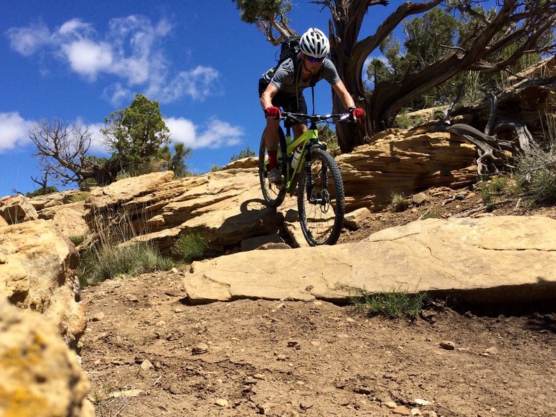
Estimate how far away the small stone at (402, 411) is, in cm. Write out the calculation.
Edges: (392, 409), (410, 414)
Real size ~ 9.0 cm
Size in pixels = sqrt((410 - 392)**2 + (414 - 409)**2) = 19 px
Focal length ~ 460 px
Distance from the camera = focal length * real size / size in pixels = 460 * 9.0 / 19 = 217.9 cm
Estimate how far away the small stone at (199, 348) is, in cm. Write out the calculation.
Edges: (191, 350), (208, 347)
Real size ~ 11.5 cm
Size in pixels = sqrt((208 - 191)**2 + (350 - 347)**2) = 17 px
Distance from the camera = focal length * real size / size in pixels = 460 * 11.5 / 17 = 311.2 cm
